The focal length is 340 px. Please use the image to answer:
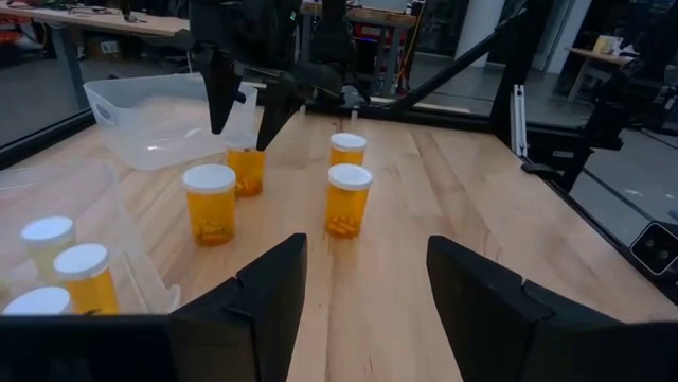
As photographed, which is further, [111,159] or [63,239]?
[111,159]

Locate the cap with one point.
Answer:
(241, 145)

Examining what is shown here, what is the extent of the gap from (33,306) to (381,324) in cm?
21.8

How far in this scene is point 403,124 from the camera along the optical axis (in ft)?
2.321

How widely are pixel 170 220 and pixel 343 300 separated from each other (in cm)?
19.8

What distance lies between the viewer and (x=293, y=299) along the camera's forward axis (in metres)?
0.089

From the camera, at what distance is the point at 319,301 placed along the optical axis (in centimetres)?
28.0

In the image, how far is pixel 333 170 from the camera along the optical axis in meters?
0.343

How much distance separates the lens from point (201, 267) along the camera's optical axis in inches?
11.67

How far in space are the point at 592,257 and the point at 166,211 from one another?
0.470 metres

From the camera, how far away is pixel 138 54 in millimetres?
3501

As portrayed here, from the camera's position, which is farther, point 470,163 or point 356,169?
point 470,163

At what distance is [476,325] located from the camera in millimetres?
76

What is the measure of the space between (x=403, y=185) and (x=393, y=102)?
1.021 feet

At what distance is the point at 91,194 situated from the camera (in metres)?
0.366

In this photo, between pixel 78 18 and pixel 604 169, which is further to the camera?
pixel 604 169

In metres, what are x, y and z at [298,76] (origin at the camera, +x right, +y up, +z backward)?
(-0.043, 0.116, -0.338)

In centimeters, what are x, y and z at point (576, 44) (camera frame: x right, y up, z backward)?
(284.3, 181.7, -410.0)
